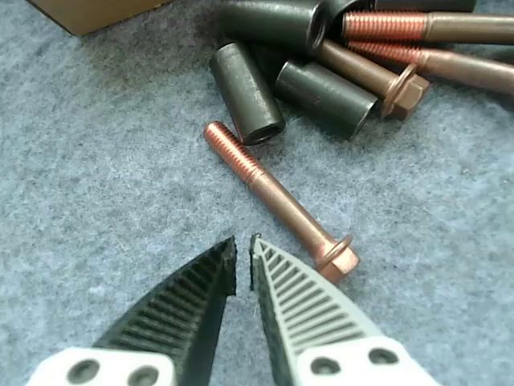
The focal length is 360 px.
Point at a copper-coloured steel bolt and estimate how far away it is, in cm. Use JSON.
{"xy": [334, 256], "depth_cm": 11.8}
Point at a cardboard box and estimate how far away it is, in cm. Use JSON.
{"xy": [81, 16], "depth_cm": 14.7}
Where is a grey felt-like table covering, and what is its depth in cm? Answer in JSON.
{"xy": [116, 192], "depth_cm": 14.9}
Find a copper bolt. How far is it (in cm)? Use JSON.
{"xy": [480, 72], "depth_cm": 12.3}
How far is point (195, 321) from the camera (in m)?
0.091
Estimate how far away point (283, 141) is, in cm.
14.0
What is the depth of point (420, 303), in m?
0.126
